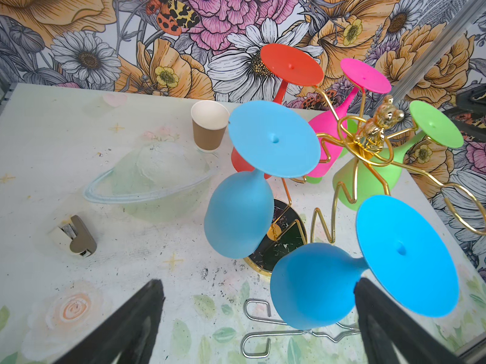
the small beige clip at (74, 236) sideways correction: 292 mm left
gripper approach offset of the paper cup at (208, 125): 389 mm
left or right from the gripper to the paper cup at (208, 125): left
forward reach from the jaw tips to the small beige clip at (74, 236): 193 mm
